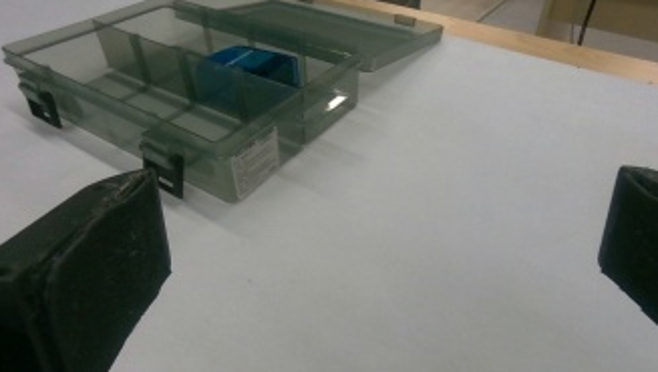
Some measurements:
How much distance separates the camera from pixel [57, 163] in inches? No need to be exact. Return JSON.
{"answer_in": 10}
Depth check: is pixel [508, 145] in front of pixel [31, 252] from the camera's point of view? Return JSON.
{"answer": false}
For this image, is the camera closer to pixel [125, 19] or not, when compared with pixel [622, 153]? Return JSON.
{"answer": false}
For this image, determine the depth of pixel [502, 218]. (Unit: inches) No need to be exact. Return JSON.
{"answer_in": 9}
